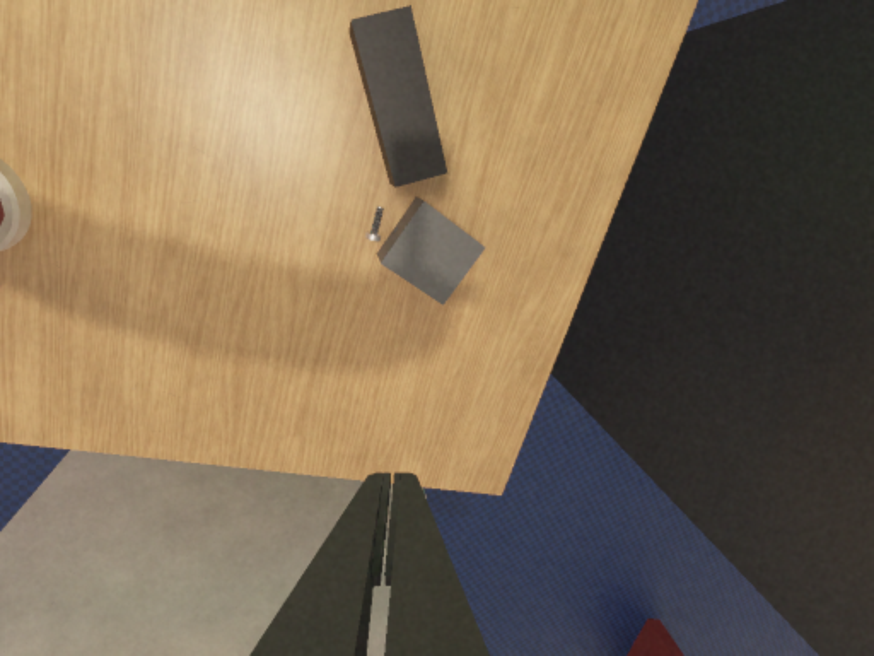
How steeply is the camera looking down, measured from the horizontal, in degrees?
66
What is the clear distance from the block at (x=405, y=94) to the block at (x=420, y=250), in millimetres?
18
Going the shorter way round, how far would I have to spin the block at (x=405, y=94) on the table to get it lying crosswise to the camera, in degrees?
76
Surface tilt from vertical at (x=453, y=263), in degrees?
90
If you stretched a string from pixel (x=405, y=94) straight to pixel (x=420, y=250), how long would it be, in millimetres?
128
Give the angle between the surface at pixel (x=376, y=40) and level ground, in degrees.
0
